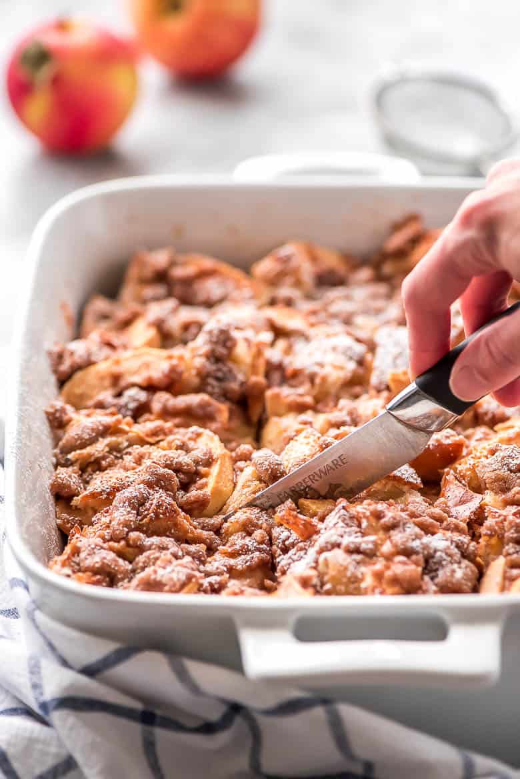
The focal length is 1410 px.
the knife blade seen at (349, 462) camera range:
23.1 in
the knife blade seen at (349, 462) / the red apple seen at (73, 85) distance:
18.2 in
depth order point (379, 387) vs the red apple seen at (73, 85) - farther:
the red apple seen at (73, 85)
